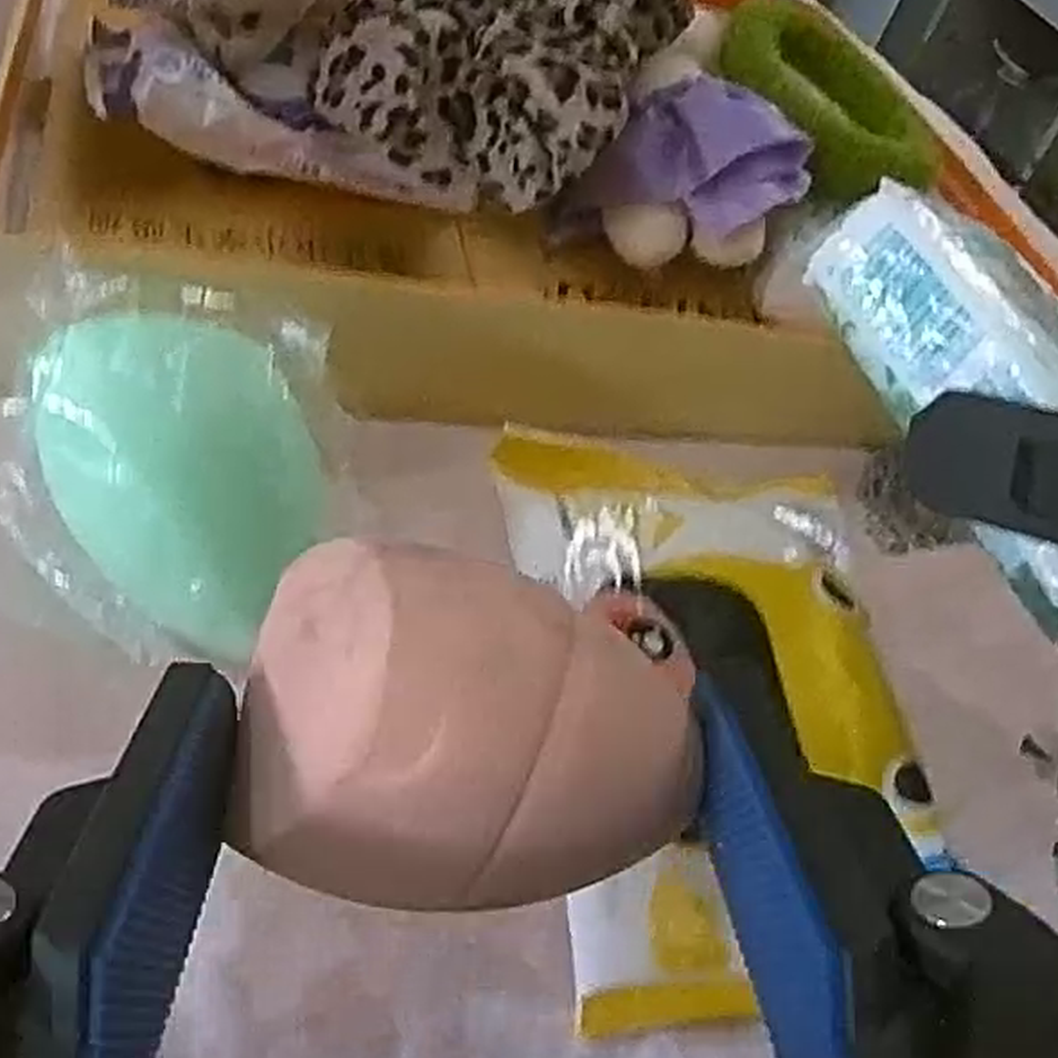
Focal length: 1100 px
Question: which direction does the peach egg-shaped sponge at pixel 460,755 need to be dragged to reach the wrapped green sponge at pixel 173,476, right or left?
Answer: Left.

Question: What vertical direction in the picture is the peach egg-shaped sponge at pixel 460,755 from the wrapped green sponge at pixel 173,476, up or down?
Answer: Down.

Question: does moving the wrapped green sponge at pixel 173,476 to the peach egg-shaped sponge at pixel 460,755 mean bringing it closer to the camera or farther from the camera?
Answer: Closer.

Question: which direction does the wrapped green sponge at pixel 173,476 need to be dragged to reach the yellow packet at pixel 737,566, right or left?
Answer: Right.

